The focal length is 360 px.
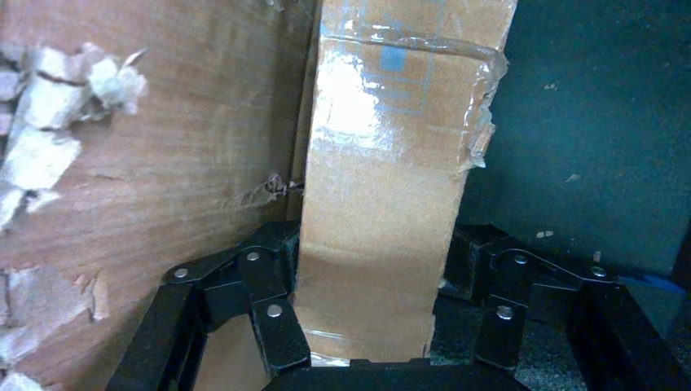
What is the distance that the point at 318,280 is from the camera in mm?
133

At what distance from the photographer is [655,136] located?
0.612ft

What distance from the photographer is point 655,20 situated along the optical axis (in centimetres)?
17.7

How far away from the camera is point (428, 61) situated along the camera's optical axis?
0.11m

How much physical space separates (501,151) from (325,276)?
0.453ft

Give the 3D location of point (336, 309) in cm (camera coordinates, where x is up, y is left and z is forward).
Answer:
(-4.2, 0.4, 13.5)

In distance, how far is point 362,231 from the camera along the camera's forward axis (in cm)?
12.6

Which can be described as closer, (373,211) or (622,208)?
(373,211)

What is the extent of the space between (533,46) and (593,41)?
29mm

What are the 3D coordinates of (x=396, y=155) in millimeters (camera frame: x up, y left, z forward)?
(15, -17, 118)

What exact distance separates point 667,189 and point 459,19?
172 millimetres

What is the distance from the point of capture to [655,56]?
0.18m

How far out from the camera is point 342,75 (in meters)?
0.11

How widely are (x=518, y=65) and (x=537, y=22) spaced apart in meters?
0.02

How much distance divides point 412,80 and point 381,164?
28 mm

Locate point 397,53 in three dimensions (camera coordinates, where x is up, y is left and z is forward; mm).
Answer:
(45, -16, 110)

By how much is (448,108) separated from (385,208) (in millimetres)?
39

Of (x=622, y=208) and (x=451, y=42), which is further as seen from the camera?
(x=622, y=208)

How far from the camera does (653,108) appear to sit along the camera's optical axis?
184mm

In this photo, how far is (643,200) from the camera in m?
0.19

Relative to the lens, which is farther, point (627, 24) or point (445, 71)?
point (627, 24)
